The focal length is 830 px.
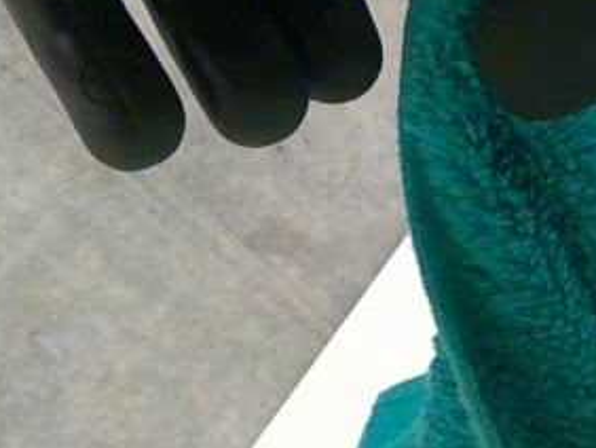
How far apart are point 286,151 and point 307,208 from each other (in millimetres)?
57

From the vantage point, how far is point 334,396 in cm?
69.2

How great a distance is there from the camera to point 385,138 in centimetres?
81.5

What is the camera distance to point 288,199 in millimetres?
780

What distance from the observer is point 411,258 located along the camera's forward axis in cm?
76.5

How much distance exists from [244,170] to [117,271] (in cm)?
14.4

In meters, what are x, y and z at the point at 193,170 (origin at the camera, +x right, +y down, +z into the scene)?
(-0.093, -0.049, 0.750)

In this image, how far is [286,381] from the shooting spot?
2.548ft

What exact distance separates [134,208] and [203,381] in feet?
0.541

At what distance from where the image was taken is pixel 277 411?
773mm

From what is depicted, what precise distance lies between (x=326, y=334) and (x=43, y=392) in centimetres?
25.2

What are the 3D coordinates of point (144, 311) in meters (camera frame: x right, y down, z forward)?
(-0.131, 0.075, 0.735)

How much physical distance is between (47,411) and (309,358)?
0.758ft

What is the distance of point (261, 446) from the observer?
29.47 inches

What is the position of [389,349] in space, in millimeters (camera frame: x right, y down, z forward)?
(74, 99, 668)

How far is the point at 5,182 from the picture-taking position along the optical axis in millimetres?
697

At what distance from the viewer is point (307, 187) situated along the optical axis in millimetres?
786
